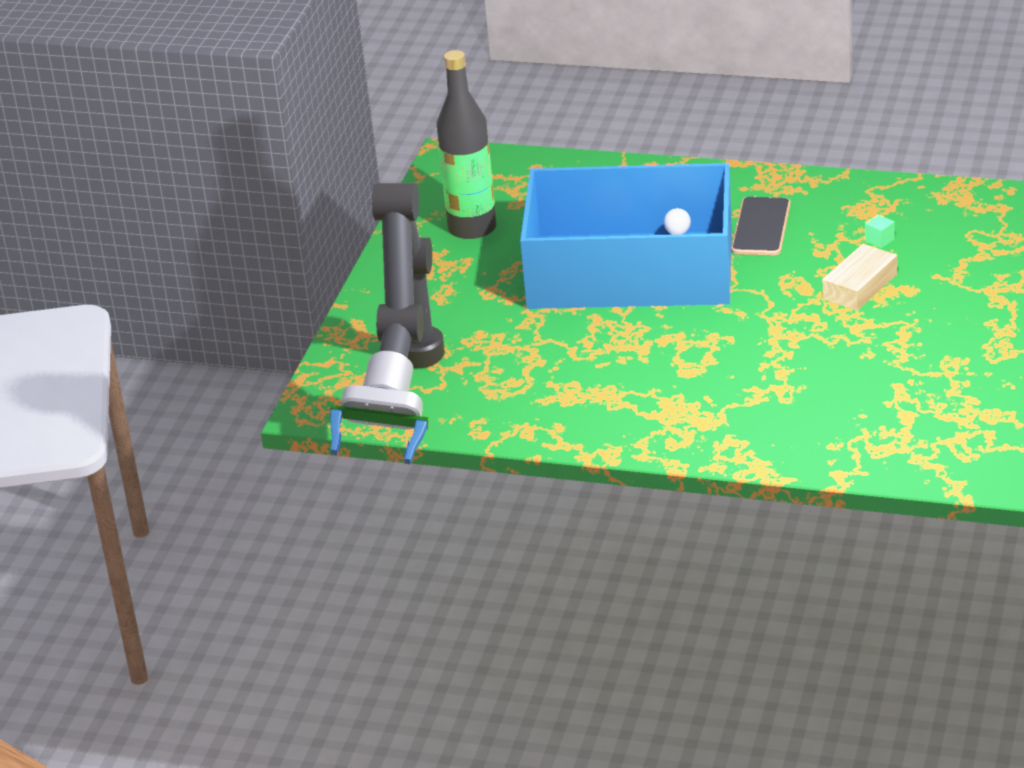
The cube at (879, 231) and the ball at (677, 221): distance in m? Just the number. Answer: 0.30
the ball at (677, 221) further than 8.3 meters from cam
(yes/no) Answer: No.
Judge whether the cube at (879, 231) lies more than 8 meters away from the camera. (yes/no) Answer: No.
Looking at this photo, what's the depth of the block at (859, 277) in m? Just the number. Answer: 4.00
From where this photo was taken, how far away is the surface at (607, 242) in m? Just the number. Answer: 3.98
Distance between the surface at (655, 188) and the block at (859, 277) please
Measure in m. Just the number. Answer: 0.36
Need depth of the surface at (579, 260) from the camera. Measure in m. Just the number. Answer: 4.00
